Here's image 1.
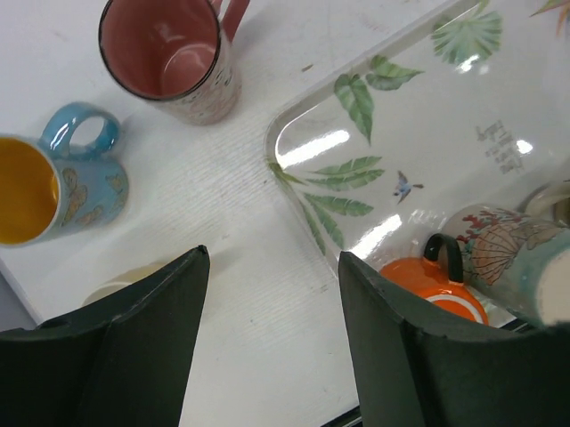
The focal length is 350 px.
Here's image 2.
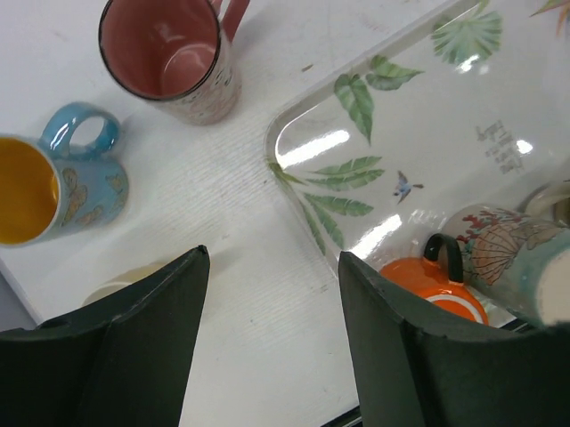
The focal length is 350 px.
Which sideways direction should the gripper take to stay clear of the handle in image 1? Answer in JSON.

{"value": "right"}

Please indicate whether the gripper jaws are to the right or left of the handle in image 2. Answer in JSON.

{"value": "right"}

